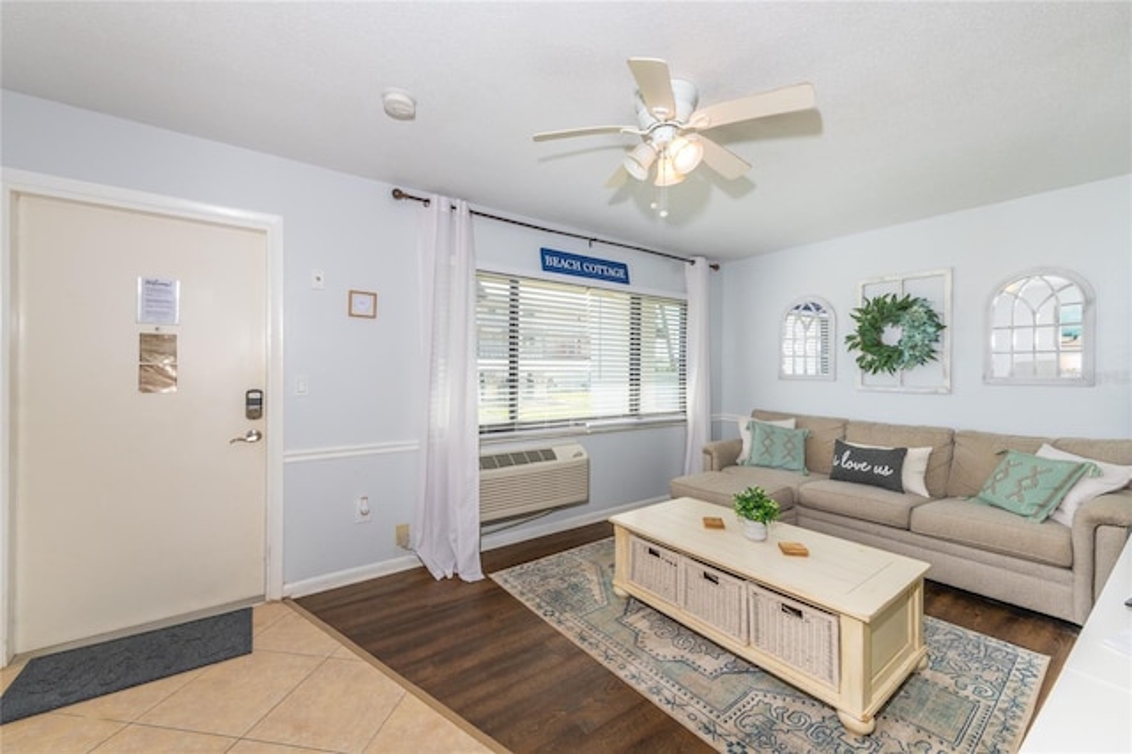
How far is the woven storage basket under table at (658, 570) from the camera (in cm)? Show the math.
Opposite edges: (632, 537), (679, 604)
True size ≈ 43.8 cm
Size in pixels = √((679 - 632)² + (604 - 537)²) = 82 px
Focal length ≈ 470 px
Depth = focal length · true size / size in pixels = 470 · 43.8 / 82 = 251.0 cm
